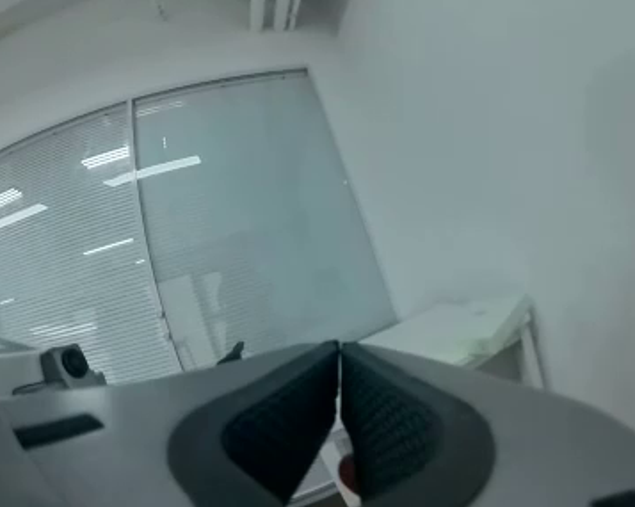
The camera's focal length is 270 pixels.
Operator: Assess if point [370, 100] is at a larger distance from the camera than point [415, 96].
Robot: yes
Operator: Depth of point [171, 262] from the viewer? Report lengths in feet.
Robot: 3.9ft
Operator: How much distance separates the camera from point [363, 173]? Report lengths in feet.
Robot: 4.5ft
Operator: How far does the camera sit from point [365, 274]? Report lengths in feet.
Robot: 4.4ft
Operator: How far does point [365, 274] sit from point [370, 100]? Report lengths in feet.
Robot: 3.3ft
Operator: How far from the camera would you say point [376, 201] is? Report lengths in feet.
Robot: 4.5ft
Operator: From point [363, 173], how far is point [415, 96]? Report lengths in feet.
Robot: 1.6ft
